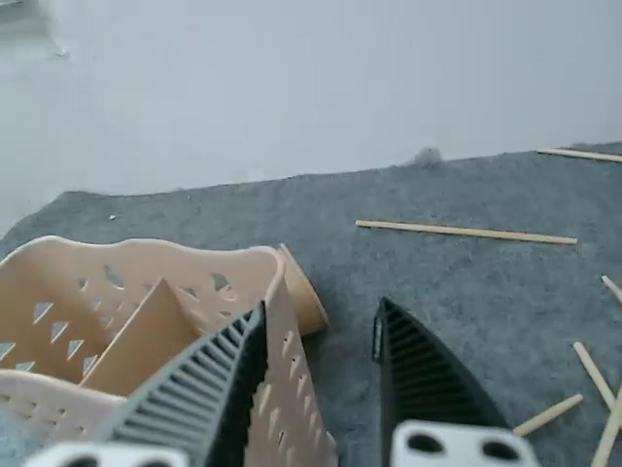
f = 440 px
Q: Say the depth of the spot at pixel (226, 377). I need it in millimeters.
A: 93 millimeters.
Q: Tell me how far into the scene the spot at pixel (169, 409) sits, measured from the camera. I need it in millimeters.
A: Estimated at 84 millimeters.
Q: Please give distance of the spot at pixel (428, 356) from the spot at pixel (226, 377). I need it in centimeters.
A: Around 4.4 centimeters, point to point.
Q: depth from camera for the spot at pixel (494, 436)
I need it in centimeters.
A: 7.4 centimeters from the camera.
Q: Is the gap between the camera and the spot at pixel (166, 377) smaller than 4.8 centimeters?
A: no
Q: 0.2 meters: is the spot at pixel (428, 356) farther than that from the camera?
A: no
